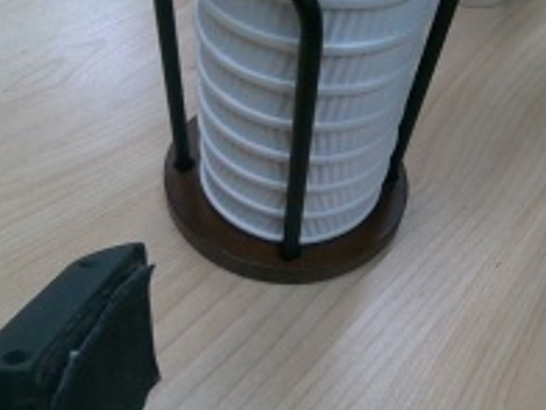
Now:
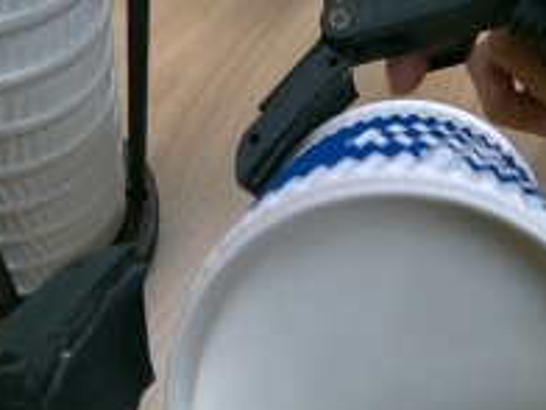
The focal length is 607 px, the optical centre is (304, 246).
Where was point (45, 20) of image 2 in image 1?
[405, 1]
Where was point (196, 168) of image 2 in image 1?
[434, 161]
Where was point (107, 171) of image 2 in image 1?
[389, 143]
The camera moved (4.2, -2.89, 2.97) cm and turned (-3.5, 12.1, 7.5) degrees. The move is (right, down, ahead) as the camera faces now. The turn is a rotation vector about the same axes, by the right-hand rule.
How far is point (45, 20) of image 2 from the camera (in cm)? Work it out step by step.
Same point in image 1: (405, 1)
Lens distortion: small
Without the rotation = (405, 1) rotated by (3.5, -12.1, -7.5) degrees = (241, -44)
Parallax in x = 241 - 45 = 196 px
Pixels from centre = 241 - 304 = -63 px
Depth = (focal length · move right - pixels from centre · move ahead) / parallax = (607 · 4.2 - (-63) · 2.97) / 196 = (2549.4 - (-187.11)) / 196 = 2736.51 / 196 = 14.0 cm
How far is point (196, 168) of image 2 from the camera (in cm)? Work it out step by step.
Same point in image 1: (434, 161)
Lens distortion: small
Without the rotation = (434, 161) rotated by (3.5, -12.1, -7.5) degrees = (290, 117)
Parallax in x = 290 - 196 = 94 px
Pixels from centre = 290 - 304 = -14 px
Depth = (focal length · move right - pixels from centre · move ahead) / parallax = (607 · 4.2 - (-14) · 2.97) / 94 = (2549.4 - (-41.58)) / 94 = 2590.98 / 94 = 27.6 cm
